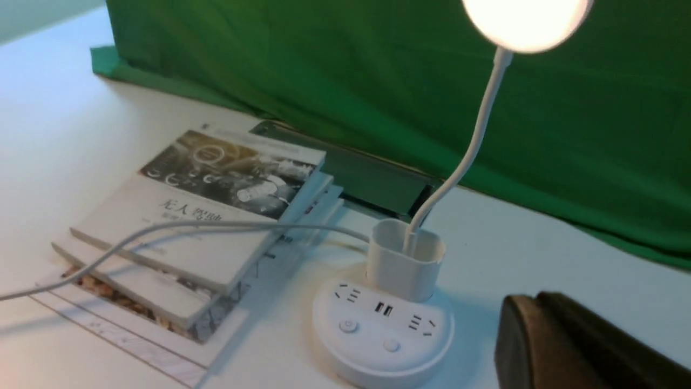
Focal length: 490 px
How far is the spot at pixel 502,89 from me, looking through this camera?
56.5 centimeters
Which one is farther, camera-wise: the spot at pixel 447,123 or the spot at pixel 278,270?
the spot at pixel 447,123
what depth is the spot at pixel 151,154 at
65.8 centimeters
Need depth of the spot at pixel 322,214 from the camera.
58.0 centimeters
